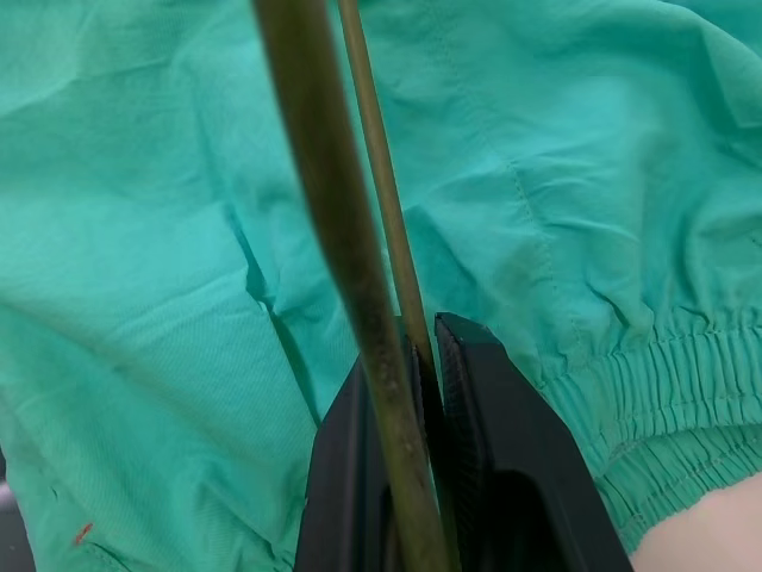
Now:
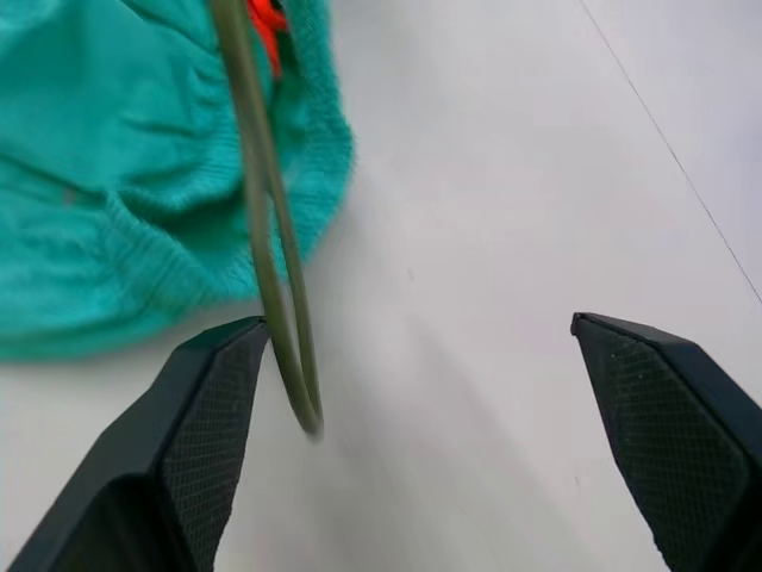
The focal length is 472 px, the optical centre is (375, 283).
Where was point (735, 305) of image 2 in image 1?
out of view
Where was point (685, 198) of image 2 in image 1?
out of view
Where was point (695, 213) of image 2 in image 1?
out of view
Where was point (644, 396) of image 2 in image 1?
on the gripper
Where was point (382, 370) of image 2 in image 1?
out of view
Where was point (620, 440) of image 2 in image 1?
on the gripper
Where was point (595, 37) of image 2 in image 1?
out of view
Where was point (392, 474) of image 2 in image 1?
out of view
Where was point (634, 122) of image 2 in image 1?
out of view
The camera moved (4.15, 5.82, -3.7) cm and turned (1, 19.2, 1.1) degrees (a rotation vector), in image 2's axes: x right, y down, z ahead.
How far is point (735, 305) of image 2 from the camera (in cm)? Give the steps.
Match in image 1: out of view, so can't triangulate
Depth by eye ≈ 27.2 cm
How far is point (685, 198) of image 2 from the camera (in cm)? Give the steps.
Match in image 1: out of view, so can't triangulate
Depth by eye ≈ 27.5 cm
